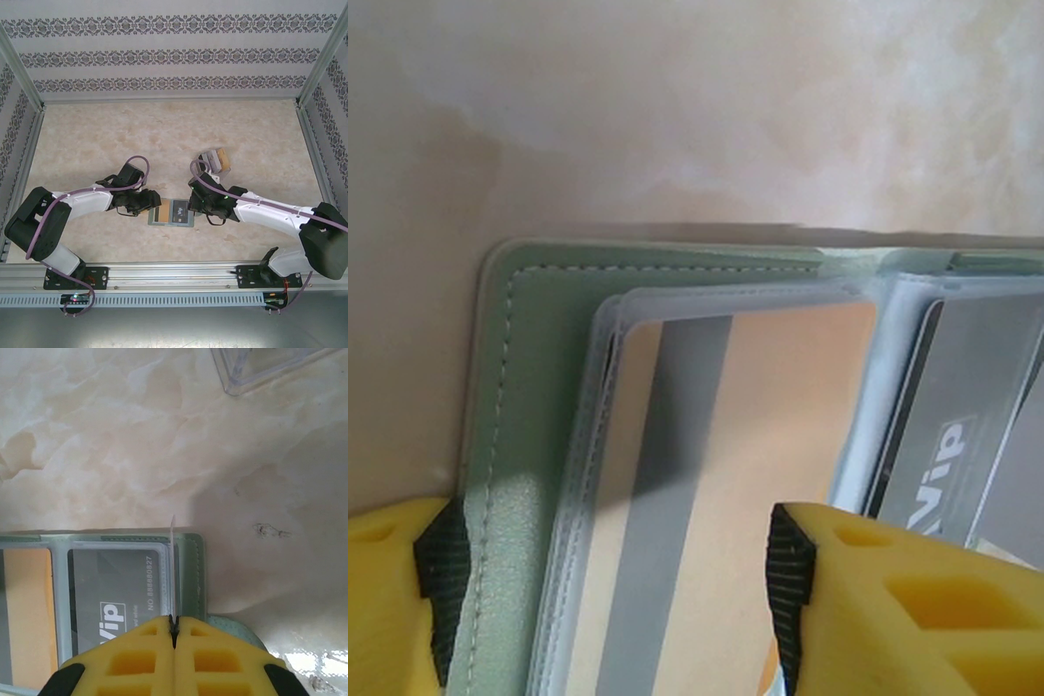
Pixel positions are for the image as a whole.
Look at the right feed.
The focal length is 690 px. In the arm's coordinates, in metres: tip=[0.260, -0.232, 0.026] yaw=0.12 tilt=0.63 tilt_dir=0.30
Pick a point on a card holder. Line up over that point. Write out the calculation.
Card holder: at (522, 381)
Going straight down, the gripper lands at: (604, 519)
Gap right in the picture ≈ -0.009 m
Gap up in the picture ≈ 0.021 m
Picture right, in the arm's axes = (cos(yaw), sin(yaw)) = (cos(0.12), sin(0.12)) = (0.993, 0.120)
Picture up, in the arm's axes = (-sin(yaw), cos(yaw)) = (-0.120, 0.993)
Move = gap right × picture right + gap up × picture up = -0.009 × (0.993, 0.120) + 0.021 × (-0.120, 0.993) = (-0.011, 0.020) m
New position = tip + move = (0.260, -0.232) + (-0.011, 0.020) = (0.249, -0.212) m
Length of the move = √((-0.011)² + 0.020²) = 0.023 m
Lined up before moving (within 0.02 m)? 0.023 ≥ 0.02, so no
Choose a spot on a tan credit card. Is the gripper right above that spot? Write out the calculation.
Tan credit card: at (763, 433)
Going straight down, the gripper lands at: (604, 519)
Gap right in the picture ≈ 0.031 m
Gap up in the picture ≈ 0.003 m
Picture right, in the arm's axes = (cos(yaw), sin(yaw)) = (cos(0.12), sin(0.12)) = (0.993, 0.120)
Picture up, in the arm's axes = (-sin(yaw), cos(yaw)) = (-0.120, 0.993)
Move = gap right × picture right + gap up × picture up = 0.031 × (0.993, 0.120) + 0.003 × (-0.120, 0.993) = (0.030, 0.007) m
New position = tip + move = (0.260, -0.232) + (0.030, 0.007) = (0.290, -0.225) m
Length of the move = √(0.030² + 0.007²) = 0.031 m
Lined up (within 0.02 m)? 0.031 ≥ 0.02, so no
